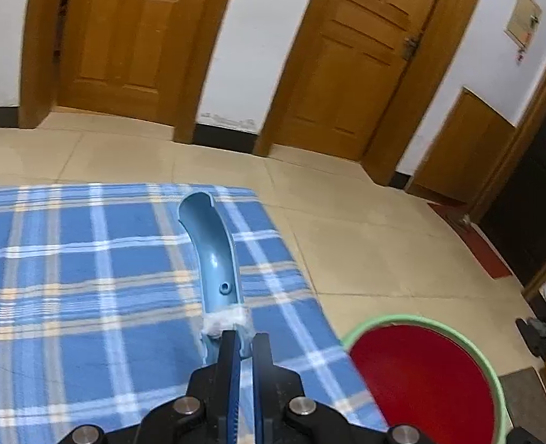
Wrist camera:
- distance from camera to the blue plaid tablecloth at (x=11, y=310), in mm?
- 185 millimeters.
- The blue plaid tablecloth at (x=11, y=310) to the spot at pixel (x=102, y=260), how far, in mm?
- 94 millimeters.
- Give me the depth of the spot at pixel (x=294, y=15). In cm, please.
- 137.6 centimeters.
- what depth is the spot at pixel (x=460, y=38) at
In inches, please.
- 60.8 inches.
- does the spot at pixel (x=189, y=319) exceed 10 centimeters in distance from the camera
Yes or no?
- Yes.
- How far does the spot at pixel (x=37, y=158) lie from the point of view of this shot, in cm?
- 120.2 centimeters.
